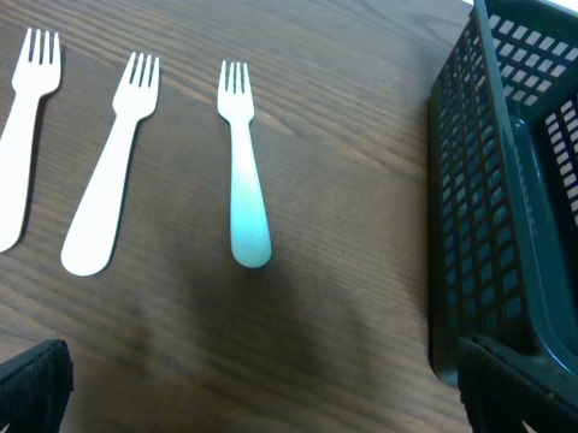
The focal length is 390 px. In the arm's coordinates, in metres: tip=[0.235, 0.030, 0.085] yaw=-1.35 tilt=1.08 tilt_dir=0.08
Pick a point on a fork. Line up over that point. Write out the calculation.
Fork: at (89, 244)
Going straight down, the gripper lands at: (212, 414)
Gap right in the image ≈ -0.070 m
Gap up in the image ≈ 0.074 m
Image right, in the arm's axes = (cos(yaw), sin(yaw)) = (cos(-1.35), sin(-1.35)) = (0.219, -0.976)
Image up, in the arm's axes = (-sin(yaw), cos(yaw)) = (0.976, 0.219)
Move = gap right × image right + gap up × image up = -0.070 × (0.219, -0.976) + 0.074 × (0.976, 0.219) = (0.057, 0.085) m
Target = tip + move = (0.235, 0.030) + (0.057, 0.085) = (0.292, 0.115) m
Distance to move = √(0.057² + 0.085²) = 0.102 m
Lined up to begin with (within 0.02 m)? 0.102 ≥ 0.02, so no
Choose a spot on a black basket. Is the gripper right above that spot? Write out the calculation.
Black basket: at (541, 116)
Going straight down, the gripper lands at: (212, 414)
Gap right in the image ≈ 0.263 m
Gap up in the image ≈ 0.243 m
Image right, in the arm's axes = (cos(yaw), sin(yaw)) = (cos(-1.35), sin(-1.35)) = (0.219, -0.976)
Image up, in the arm's axes = (-sin(yaw), cos(yaw)) = (0.976, 0.219)
Move = gap right × image right + gap up × image up = 0.263 × (0.219, -0.976) + 0.243 × (0.976, 0.219) = (0.295, -0.203) m
Target = tip + move = (0.235, 0.030) + (0.295, -0.203) = (0.530, -0.173) m
Distance to move = √(0.295² + (-0.203)²) = 0.358 m
Lined up (within 0.02 m)? 0.358 ≥ 0.02, so no
